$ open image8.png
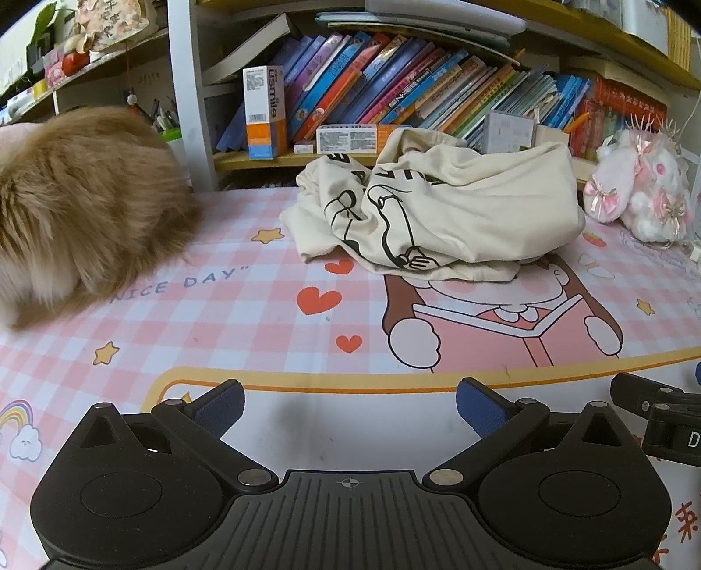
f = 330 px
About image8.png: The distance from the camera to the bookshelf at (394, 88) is 42 centimeters.
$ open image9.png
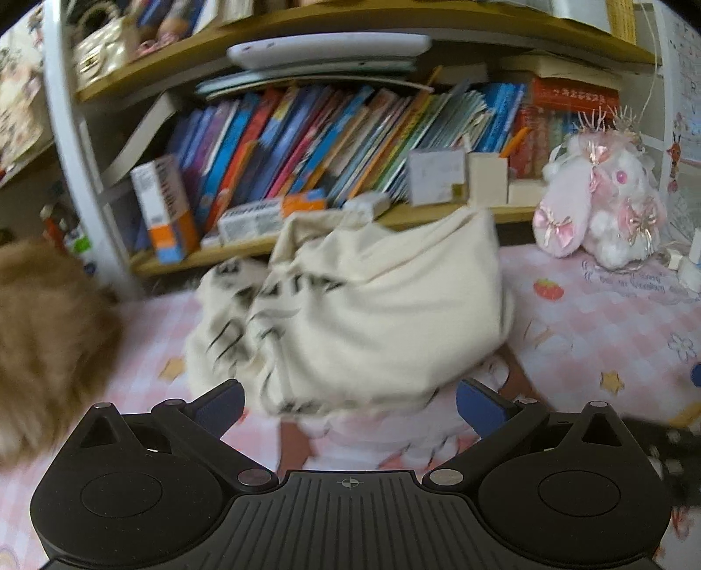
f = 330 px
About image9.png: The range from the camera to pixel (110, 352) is 31 centimeters.
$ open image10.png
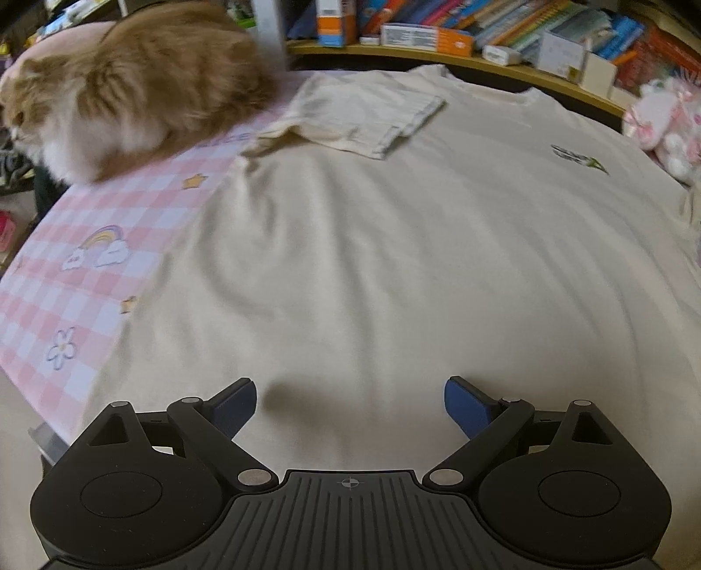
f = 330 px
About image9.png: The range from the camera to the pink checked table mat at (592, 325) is 26 centimeters.
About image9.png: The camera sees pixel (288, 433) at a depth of 22 centimeters.
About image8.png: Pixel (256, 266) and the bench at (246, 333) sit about 9 centimeters from each other.
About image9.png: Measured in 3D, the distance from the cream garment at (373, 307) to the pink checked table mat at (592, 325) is 22 centimeters.
